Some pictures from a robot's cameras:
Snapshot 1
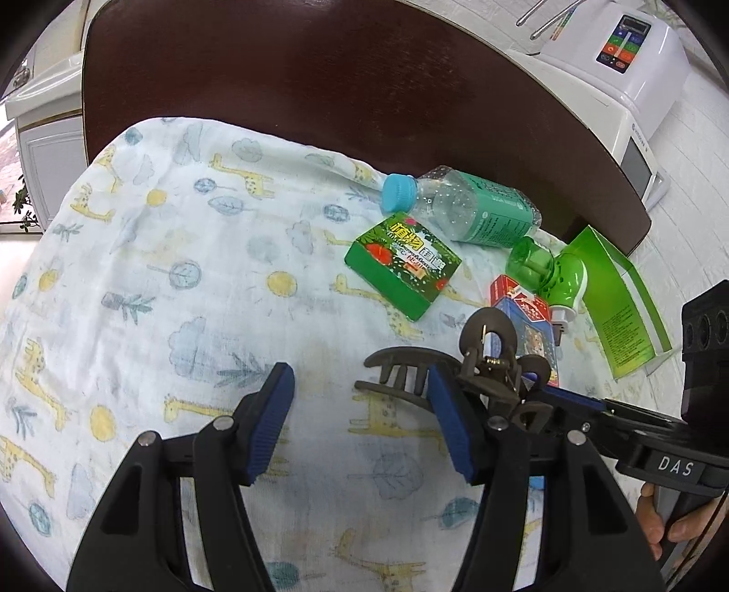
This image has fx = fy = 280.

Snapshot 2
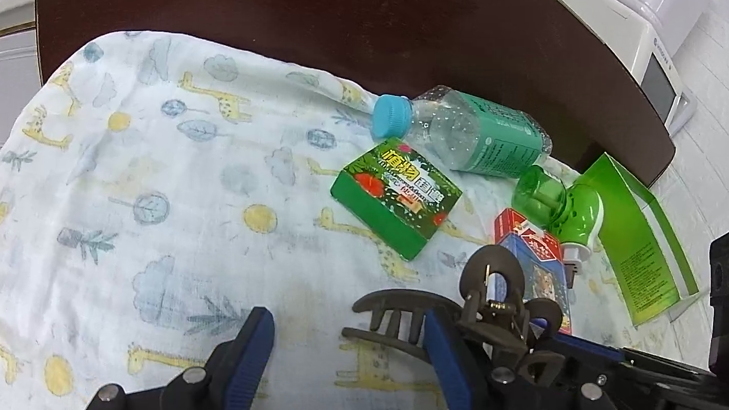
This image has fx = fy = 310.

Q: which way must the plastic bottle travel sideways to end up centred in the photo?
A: left
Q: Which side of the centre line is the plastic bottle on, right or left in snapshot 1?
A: right
